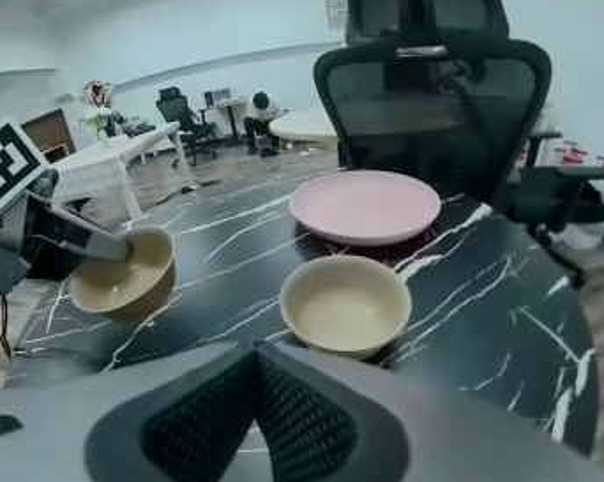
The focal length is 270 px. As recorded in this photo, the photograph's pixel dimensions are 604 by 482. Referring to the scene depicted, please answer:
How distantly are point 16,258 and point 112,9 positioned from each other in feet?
16.911

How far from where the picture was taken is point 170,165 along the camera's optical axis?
3583 millimetres

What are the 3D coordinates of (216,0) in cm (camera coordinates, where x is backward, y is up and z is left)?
(-296.1, 362.1, 116.2)

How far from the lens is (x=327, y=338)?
0.259 meters

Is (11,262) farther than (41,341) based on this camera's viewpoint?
No

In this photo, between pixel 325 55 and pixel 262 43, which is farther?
pixel 262 43

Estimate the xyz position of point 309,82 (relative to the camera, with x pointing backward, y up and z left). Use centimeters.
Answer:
(-396.0, 259.1, -19.7)

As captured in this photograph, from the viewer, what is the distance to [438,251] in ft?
1.199

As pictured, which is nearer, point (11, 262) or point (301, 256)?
point (11, 262)

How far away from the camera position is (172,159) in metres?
3.842

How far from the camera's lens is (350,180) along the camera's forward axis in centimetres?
53.6

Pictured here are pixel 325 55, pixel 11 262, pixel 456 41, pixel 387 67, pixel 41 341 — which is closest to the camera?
pixel 11 262

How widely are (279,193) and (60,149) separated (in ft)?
18.217

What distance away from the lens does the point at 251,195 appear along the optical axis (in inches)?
23.23

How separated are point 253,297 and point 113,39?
5103 mm

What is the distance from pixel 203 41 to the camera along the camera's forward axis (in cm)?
328.1

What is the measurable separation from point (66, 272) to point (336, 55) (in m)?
0.636

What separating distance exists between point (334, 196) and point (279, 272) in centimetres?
21.8

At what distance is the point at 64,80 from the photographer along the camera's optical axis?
304.5 cm

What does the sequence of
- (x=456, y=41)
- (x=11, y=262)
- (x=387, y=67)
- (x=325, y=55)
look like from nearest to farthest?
(x=11, y=262), (x=456, y=41), (x=387, y=67), (x=325, y=55)

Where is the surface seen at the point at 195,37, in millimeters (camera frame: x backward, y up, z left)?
(-3220, 3148, 1560)

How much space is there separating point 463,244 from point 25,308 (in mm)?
2270

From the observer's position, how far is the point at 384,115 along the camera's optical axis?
0.588 metres
